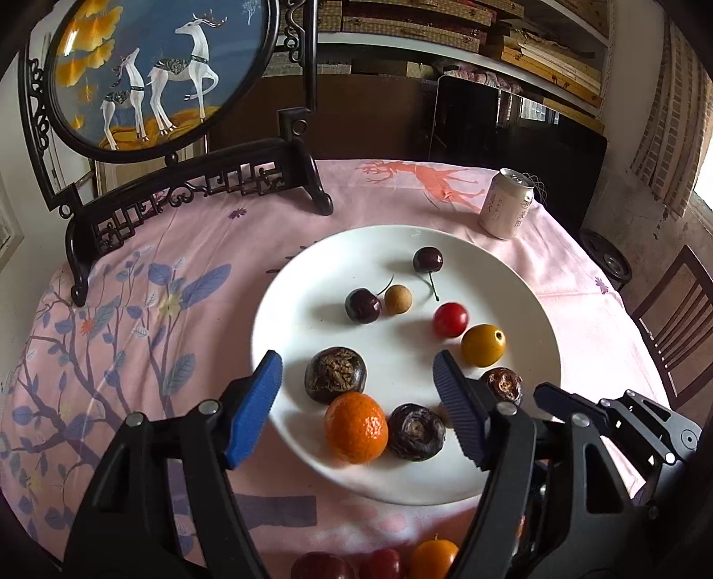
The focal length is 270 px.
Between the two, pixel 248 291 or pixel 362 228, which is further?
pixel 362 228

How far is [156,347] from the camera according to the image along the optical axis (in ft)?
0.653

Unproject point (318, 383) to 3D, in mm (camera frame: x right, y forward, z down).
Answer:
(-25, 171, 66)

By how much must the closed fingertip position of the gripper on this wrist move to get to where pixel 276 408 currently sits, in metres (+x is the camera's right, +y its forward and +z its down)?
(-0.050, 0.023, 0.044)

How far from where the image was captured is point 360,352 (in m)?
0.215

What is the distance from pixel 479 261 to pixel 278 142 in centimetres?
29.4

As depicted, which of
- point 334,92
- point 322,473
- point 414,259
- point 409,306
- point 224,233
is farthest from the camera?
point 334,92

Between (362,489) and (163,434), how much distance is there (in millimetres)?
110

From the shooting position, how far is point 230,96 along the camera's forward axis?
0.255m

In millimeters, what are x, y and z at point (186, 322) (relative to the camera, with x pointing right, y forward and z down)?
(-159, 218, 37)

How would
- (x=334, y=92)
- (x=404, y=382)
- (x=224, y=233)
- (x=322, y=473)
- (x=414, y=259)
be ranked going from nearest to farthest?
(x=322, y=473)
(x=404, y=382)
(x=414, y=259)
(x=224, y=233)
(x=334, y=92)

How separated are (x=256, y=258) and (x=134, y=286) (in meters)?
0.160

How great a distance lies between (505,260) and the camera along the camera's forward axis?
12.49 inches

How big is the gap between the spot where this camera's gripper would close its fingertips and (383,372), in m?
0.084

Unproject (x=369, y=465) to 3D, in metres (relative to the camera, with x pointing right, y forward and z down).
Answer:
(0.008, 0.146, 0.116)

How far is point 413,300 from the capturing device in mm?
254

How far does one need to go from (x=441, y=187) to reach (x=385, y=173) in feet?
0.341

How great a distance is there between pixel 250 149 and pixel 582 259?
20.16 inches

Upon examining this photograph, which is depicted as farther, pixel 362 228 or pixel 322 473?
pixel 362 228

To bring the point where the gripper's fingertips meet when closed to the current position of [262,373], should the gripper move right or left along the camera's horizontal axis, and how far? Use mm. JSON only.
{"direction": "left", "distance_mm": 36}

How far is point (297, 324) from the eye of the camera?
22.2 centimetres

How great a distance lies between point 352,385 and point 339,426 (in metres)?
0.040

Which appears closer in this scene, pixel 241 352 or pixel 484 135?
pixel 241 352

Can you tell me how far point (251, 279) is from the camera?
26.0 centimetres

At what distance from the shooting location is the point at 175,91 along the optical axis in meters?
0.207

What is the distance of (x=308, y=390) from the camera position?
17.6cm

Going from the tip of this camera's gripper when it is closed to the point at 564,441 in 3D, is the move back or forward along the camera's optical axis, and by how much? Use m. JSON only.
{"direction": "back", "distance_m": 0.073}
